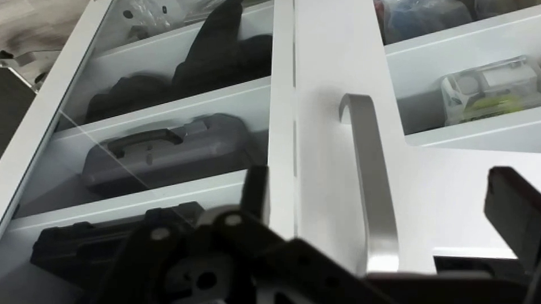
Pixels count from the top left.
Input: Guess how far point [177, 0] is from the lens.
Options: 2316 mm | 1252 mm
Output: 1252 mm
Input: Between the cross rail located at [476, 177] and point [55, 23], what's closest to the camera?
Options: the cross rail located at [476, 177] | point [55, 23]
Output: the cross rail located at [476, 177]
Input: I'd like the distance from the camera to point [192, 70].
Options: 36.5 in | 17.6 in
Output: 36.5 in
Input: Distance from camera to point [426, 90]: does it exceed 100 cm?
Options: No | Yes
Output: No
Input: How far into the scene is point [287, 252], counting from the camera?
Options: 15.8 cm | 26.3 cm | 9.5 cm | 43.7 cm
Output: 9.5 cm
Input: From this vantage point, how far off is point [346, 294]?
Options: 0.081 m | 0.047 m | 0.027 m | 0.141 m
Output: 0.081 m
